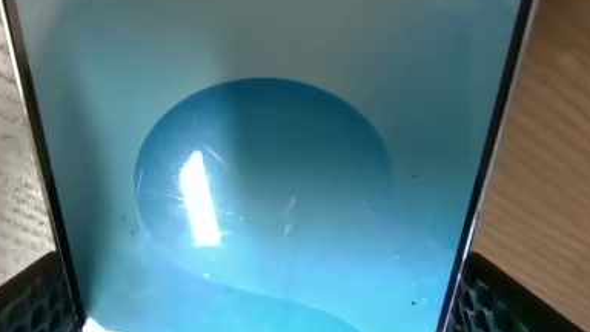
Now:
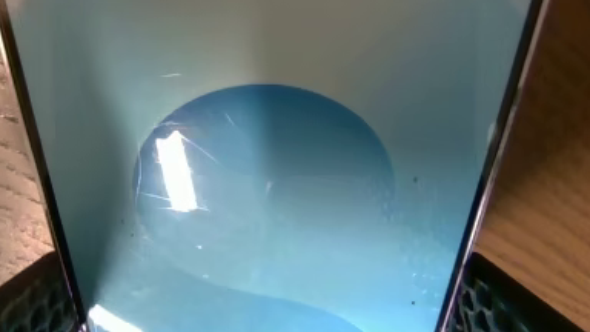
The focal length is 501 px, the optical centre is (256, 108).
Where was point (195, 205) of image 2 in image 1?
moved
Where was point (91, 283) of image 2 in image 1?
moved
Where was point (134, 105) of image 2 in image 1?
moved
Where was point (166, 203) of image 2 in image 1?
moved
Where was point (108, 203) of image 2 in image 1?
moved
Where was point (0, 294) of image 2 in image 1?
on the gripper
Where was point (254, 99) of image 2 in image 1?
moved
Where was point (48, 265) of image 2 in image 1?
on the gripper
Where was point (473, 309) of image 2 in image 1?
on the gripper
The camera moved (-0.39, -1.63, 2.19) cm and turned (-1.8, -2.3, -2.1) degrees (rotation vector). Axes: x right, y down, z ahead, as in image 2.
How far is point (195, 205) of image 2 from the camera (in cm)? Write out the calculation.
Same point in image 1: it moved, so can't triangulate
Depth: about 8.0 cm
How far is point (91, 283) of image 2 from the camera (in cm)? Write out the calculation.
Same point in image 1: it moved, so can't triangulate
Depth: about 9.0 cm
